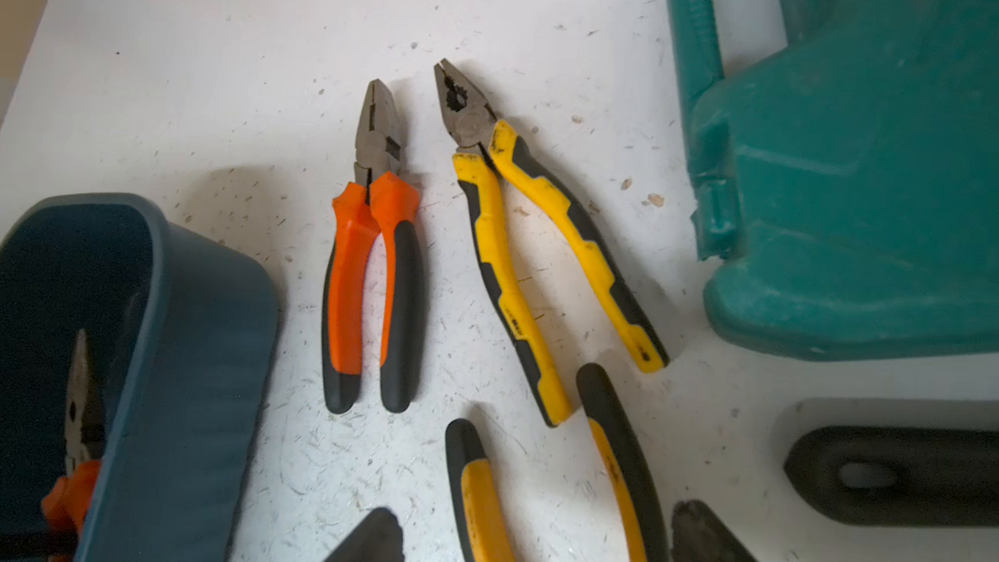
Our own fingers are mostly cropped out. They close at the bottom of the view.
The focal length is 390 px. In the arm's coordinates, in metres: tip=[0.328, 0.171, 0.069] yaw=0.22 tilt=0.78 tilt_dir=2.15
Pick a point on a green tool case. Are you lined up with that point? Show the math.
Green tool case: pixel (884, 156)
Going straight down, the gripper lands at: (595, 493)
Gap right in the picture ≈ 0.083 m
Gap up in the picture ≈ 0.084 m
Picture right, in the arm's axes = (cos(yaw), sin(yaw)) = (cos(0.22), sin(0.22)) = (0.976, 0.218)
Picture up, in the arm's axes = (-sin(yaw), cos(yaw)) = (-0.218, 0.976)
Move = gap right * picture right + gap up * picture up = 0.083 * (0.976, 0.218) + 0.084 * (-0.218, 0.976) = (0.063, 0.100) m
Target = tip + move = (0.328, 0.171) + (0.063, 0.100) = (0.391, 0.271) m
Length of the move = sqrt(0.063^2 + 0.100^2) = 0.118 m
Lined up (within 0.02 m)? 0.118 >= 0.02, so no
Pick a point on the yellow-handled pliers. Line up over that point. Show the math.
Yellow-handled pliers: pixel (492, 146)
Going straight down, the gripper lands at: (595, 493)
Gap right in the picture ≈ -0.038 m
Gap up in the picture ≈ 0.139 m
Picture right, in the arm's axes = (cos(yaw), sin(yaw)) = (cos(0.22), sin(0.22)) = (0.976, 0.218)
Picture up, in the arm's axes = (-sin(yaw), cos(yaw)) = (-0.218, 0.976)
Move = gap right * picture right + gap up * picture up = -0.038 * (0.976, 0.218) + 0.139 * (-0.218, 0.976) = (-0.067, 0.127) m
Target = tip + move = (0.328, 0.171) + (-0.067, 0.127) = (0.261, 0.298) m
Length of the move = sqrt((-0.067)^2 + 0.127^2) = 0.144 m
Lined up already (within 0.02 m)? 0.144 >= 0.02, so no
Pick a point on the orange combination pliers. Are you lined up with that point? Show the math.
Orange combination pliers: pixel (379, 202)
Going straight down, the gripper lands at: (595, 493)
Gap right in the picture ≈ -0.095 m
Gap up in the picture ≈ 0.120 m
Picture right, in the arm's axes = (cos(yaw), sin(yaw)) = (cos(0.22), sin(0.22)) = (0.976, 0.218)
Picture up, in the arm's axes = (-sin(yaw), cos(yaw)) = (-0.218, 0.976)
Move = gap right * picture right + gap up * picture up = -0.095 * (0.976, 0.218) + 0.120 * (-0.218, 0.976) = (-0.119, 0.096) m
Target = tip + move = (0.328, 0.171) + (-0.119, 0.096) = (0.209, 0.267) m
Length of the move = sqrt((-0.119)^2 + 0.096^2) = 0.153 m
Lined up (within 0.02 m)? 0.153 >= 0.02, so no
